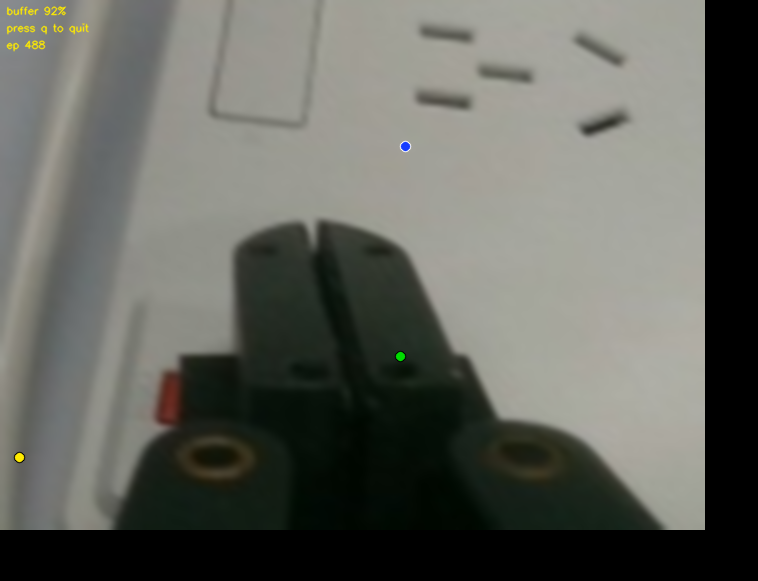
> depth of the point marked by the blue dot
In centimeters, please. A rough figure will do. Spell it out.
fourteen centimetres
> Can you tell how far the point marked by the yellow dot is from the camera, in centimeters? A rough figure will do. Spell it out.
thirteen centimetres
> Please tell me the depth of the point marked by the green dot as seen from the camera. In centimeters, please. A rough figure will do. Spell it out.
eight centimetres
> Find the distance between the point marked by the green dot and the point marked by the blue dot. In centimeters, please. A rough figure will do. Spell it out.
six centimetres
